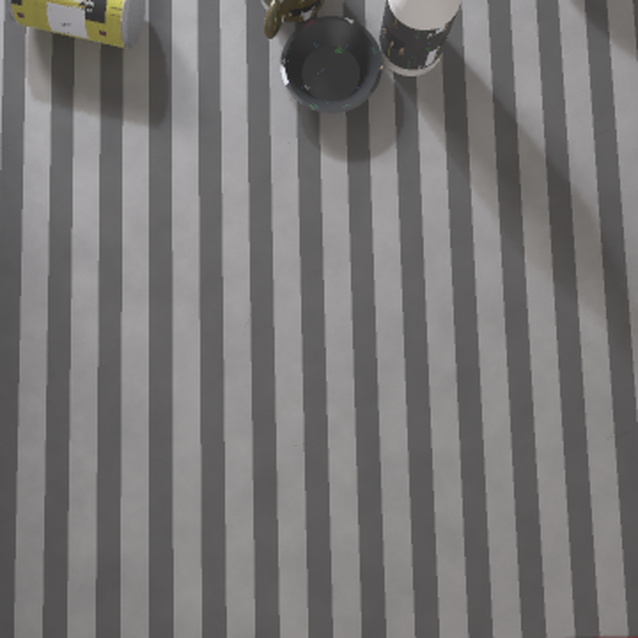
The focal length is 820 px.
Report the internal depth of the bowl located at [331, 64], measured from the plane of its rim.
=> 2.2 cm.
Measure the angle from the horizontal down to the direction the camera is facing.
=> 83°.
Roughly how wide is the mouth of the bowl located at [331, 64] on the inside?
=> 9.5 cm.
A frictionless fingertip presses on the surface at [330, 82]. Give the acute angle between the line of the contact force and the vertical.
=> 0°.
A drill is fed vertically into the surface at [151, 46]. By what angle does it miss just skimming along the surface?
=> 90°.
